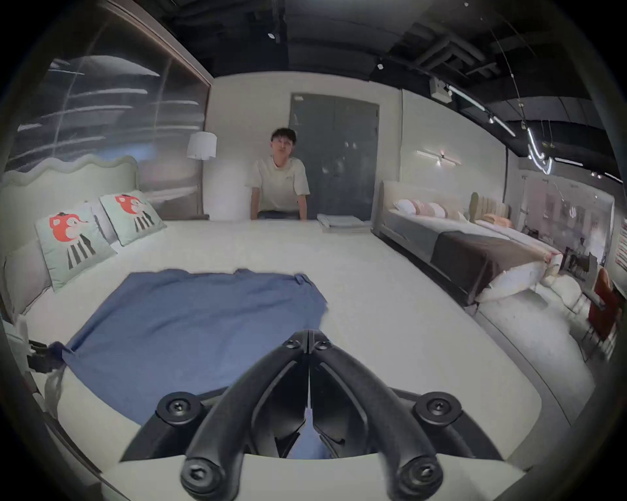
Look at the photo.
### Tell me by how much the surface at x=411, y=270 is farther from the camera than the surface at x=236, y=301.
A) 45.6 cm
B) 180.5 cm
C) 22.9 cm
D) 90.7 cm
C) 22.9 cm

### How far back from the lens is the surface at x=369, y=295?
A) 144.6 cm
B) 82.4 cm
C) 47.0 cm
C) 47.0 cm

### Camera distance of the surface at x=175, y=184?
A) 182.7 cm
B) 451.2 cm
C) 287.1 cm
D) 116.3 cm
A) 182.7 cm

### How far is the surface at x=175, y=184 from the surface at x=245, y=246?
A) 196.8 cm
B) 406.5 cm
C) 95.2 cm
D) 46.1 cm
A) 196.8 cm

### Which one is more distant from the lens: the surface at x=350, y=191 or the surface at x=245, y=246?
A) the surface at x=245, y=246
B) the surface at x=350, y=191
B) the surface at x=350, y=191

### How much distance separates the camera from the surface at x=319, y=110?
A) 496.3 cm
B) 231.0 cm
B) 231.0 cm

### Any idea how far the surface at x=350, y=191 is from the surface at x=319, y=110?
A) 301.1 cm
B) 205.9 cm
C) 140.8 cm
C) 140.8 cm

